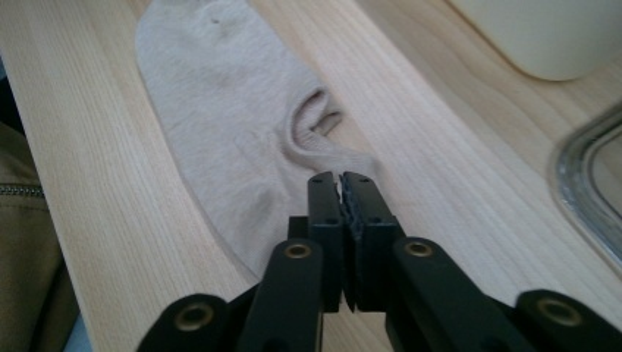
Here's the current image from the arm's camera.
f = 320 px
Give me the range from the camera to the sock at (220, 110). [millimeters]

Maybe 172 millimeters.

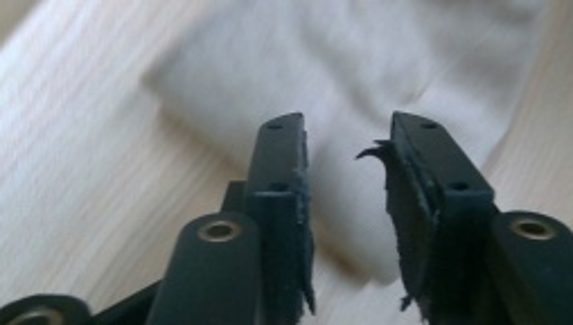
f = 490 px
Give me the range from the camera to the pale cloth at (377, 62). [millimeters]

Maybe 162 millimeters.

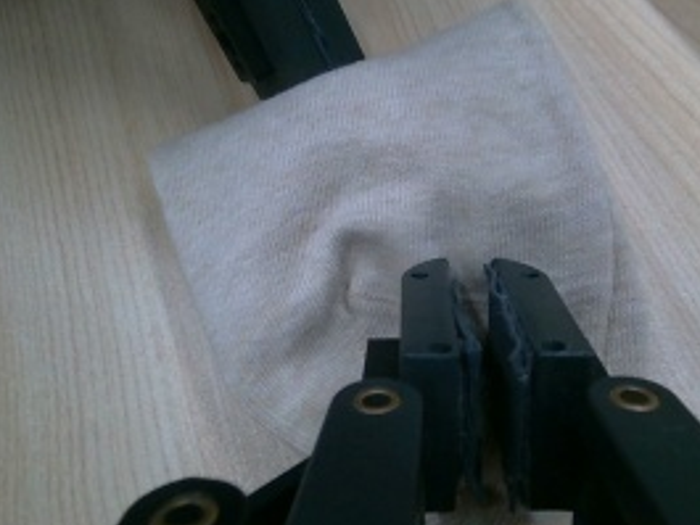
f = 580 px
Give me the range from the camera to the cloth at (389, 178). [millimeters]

Maybe 92 millimeters.

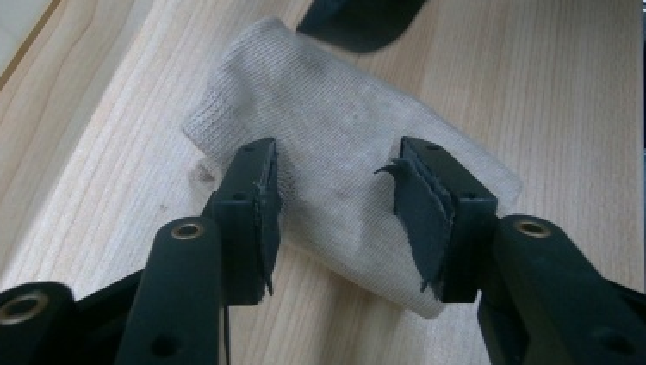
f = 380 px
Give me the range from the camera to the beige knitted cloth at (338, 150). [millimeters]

Maybe 106 millimeters.

